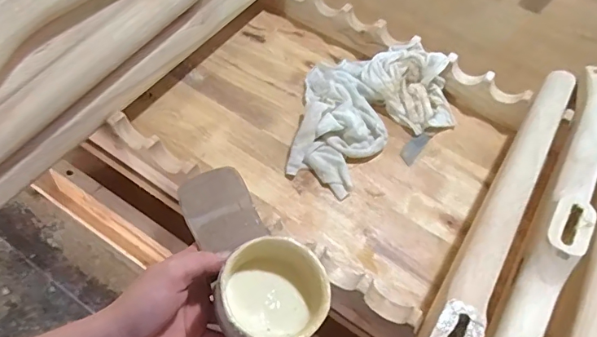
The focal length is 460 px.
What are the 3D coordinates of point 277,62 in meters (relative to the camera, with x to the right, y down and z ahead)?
(-0.031, -0.144, 0.623)

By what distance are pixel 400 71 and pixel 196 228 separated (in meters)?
0.343

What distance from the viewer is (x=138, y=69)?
48.5 centimetres

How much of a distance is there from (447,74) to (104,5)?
0.425 meters

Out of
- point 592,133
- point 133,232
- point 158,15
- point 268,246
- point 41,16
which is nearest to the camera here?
point 268,246

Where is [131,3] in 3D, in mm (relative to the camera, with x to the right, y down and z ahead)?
(-181, -178, 479)

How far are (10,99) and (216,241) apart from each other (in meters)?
0.224

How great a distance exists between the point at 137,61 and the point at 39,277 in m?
1.081

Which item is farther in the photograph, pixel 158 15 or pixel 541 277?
pixel 158 15

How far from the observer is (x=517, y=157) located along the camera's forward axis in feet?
1.623

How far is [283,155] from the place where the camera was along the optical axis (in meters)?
0.541

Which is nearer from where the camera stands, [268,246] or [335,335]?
[268,246]

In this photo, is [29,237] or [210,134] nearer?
[210,134]

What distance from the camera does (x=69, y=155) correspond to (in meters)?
0.653

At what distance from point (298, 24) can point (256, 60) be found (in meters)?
0.096

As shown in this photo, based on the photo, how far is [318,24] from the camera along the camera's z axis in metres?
0.649

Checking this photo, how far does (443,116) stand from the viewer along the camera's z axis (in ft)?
1.975

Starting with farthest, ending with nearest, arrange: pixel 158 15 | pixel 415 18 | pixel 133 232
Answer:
pixel 415 18
pixel 133 232
pixel 158 15

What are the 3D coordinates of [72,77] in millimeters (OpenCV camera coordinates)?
(-211, -85, 406)

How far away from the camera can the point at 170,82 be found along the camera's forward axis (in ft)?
1.822

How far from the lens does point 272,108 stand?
577mm

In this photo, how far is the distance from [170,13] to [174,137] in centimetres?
13.7

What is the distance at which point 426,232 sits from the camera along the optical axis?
0.511 m
